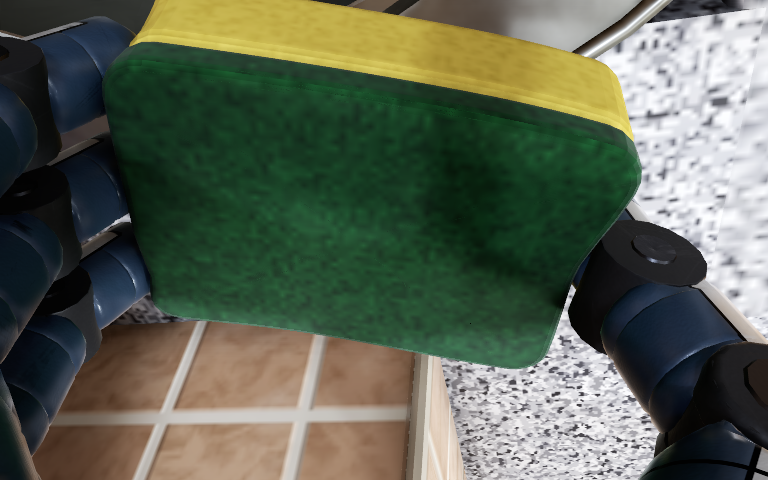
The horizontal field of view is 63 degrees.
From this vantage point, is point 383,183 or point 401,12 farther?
point 401,12

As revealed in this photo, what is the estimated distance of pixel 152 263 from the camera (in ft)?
0.42

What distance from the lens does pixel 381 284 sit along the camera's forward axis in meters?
0.13

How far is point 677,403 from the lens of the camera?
0.10 meters

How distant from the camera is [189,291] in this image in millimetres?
135

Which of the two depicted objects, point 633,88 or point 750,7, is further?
point 633,88

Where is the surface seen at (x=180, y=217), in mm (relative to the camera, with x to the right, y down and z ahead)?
(-39, -4, 120)

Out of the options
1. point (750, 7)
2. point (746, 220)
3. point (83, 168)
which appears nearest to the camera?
point (83, 168)

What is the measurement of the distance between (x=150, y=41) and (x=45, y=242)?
1.46 inches

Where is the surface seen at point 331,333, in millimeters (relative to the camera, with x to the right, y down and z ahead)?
(-12, 21, 143)

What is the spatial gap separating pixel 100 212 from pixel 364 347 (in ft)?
0.79

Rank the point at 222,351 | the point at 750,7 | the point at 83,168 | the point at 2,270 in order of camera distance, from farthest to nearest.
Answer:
the point at 222,351, the point at 750,7, the point at 83,168, the point at 2,270

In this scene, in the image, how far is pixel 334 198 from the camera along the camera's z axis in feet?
0.38

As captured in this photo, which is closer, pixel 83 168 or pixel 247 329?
pixel 83 168

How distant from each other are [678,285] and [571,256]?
0.061ft

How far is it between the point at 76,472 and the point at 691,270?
1.050 ft

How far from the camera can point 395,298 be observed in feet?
0.43

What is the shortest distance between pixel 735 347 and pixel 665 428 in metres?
0.02

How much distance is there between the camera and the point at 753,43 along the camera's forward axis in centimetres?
23.6

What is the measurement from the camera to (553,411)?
0.41m

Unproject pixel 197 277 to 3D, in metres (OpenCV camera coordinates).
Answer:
(-0.039, 0.008, 0.132)

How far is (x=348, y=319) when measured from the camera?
0.456 feet

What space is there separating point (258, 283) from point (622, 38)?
176 millimetres
